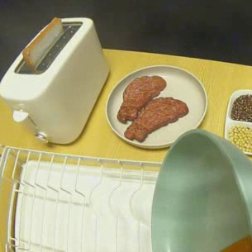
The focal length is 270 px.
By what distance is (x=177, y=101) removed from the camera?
53.6cm

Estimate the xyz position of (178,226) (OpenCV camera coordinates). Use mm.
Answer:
(42, 106, 238)

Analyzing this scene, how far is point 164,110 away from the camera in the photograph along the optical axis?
1.731 feet

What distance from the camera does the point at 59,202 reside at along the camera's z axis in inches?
18.65

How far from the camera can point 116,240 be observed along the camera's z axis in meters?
0.42

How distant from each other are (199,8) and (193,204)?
54.4cm

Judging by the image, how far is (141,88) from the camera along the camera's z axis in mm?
573

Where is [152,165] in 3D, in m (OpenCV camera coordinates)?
(0.044, 0.075, 0.464)

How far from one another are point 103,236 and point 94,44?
0.40m

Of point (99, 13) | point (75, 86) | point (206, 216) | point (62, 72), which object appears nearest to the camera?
point (206, 216)

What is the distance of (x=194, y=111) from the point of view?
1.705ft

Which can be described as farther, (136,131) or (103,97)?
(103,97)

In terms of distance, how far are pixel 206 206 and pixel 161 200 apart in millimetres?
52

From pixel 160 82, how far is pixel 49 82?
0.831 ft

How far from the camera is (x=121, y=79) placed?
1.913 feet

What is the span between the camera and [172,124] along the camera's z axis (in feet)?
1.70

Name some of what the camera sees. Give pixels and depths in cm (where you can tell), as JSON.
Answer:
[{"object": "grey-green plate", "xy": [206, 209], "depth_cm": 21.2}, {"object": "white toaster", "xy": [55, 81], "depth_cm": 44.4}, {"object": "white wire dish rack", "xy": [73, 221]}]

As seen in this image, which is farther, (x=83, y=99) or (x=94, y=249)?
(x=83, y=99)
